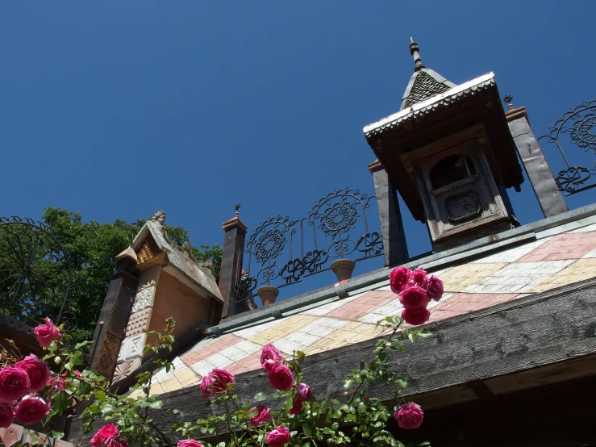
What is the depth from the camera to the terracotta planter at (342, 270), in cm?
577.5
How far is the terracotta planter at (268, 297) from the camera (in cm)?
610.2
